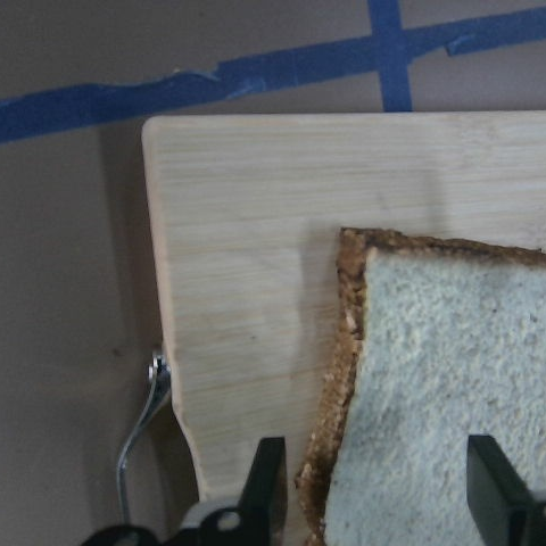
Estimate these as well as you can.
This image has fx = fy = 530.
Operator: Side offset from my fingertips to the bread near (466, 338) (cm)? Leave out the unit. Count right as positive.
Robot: 2.7
